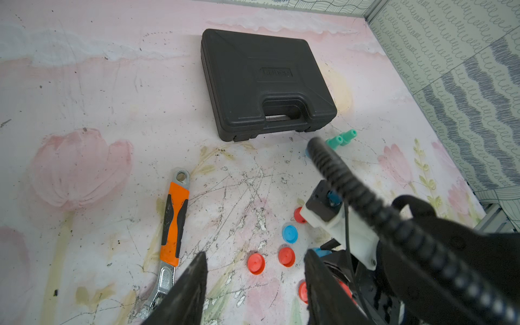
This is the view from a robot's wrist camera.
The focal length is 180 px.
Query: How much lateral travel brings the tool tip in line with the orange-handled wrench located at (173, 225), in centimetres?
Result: left: 11.1 cm
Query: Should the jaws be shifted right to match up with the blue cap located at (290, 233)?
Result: yes
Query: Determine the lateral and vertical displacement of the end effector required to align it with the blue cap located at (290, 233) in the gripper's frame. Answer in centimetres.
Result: right: 5.7 cm / down: 15.6 cm
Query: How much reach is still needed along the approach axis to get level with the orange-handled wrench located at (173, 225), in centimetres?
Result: 11.8 cm
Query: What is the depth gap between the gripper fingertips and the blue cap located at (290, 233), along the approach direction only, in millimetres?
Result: 158 mm
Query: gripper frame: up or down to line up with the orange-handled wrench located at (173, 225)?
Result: down
